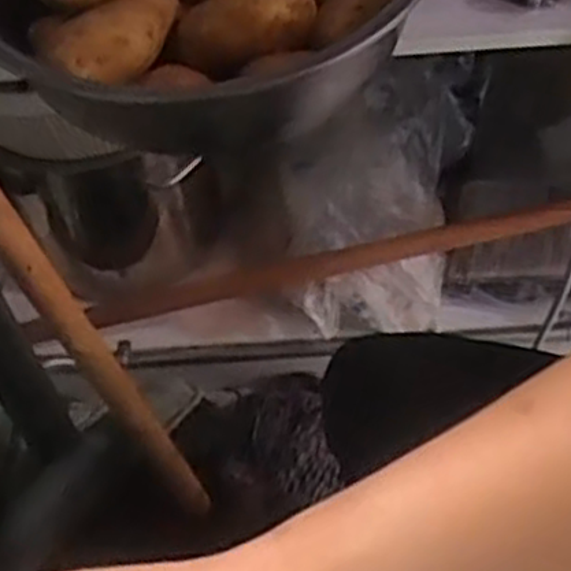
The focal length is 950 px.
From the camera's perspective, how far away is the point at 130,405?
88.7 cm

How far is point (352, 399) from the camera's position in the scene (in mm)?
691

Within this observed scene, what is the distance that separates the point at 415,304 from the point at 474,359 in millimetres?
493

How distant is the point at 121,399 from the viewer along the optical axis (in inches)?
34.56

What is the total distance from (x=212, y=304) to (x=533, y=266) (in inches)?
15.42

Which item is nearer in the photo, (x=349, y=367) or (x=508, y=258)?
(x=349, y=367)

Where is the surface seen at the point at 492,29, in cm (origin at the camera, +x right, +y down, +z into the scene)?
(17.1, -21.1, 77.1)

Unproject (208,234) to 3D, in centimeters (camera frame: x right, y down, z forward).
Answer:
(-9.8, -6.6, 123.0)

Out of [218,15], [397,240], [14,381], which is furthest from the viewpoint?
[397,240]

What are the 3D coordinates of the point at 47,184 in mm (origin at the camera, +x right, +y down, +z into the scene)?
(-266, -114, 1078)

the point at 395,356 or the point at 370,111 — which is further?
the point at 370,111

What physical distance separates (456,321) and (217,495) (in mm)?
366

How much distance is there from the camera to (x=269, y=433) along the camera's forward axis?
1.116 metres

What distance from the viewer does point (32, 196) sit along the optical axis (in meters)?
1.099

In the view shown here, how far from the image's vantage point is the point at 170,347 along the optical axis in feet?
3.987

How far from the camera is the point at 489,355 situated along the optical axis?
25.81 inches

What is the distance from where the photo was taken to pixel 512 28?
77.1cm

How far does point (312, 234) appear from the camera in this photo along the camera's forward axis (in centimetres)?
116.5

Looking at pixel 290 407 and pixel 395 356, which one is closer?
pixel 395 356

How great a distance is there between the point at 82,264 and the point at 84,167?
8.38 inches

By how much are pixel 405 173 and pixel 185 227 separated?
0.309 metres

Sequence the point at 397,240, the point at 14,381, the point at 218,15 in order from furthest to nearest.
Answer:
the point at 397,240, the point at 14,381, the point at 218,15

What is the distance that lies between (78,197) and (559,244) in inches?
22.06
